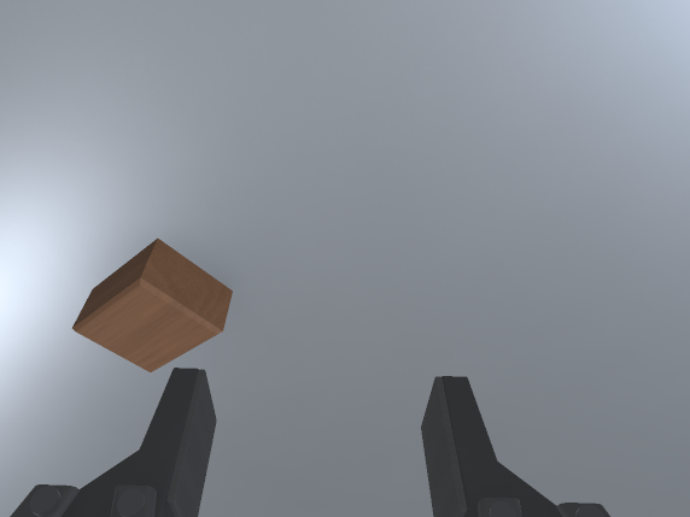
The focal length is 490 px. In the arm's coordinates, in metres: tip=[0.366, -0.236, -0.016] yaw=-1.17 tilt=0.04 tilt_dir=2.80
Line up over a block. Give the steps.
Block: pixel (155, 307)
Going straight down, the gripper lands at: (326, 260)
Error right in the image ≈ -0.048 m
Error up in the image ≈ -0.003 m
Image right, in the arm's axes = (cos(yaw), sin(yaw)) = (cos(-1.17), sin(-1.17)) = (0.390, -0.921)
Image up, in the arm's axes = (-sin(yaw), cos(yaw)) = (0.921, 0.390)
Move = error right × image right + error up × image up = -0.048 × (0.390, -0.921) + (-0.003) × (0.921, 0.390) = (-0.021, 0.043) m
New position = tip + move = (0.366, -0.236) + (-0.021, 0.043) = (0.345, -0.193) m
Length of the move = √((-0.021)² + 0.043²) = 0.048 m
Lined up before the move (within 0.02 m)? 0.048 ≥ 0.02, so no
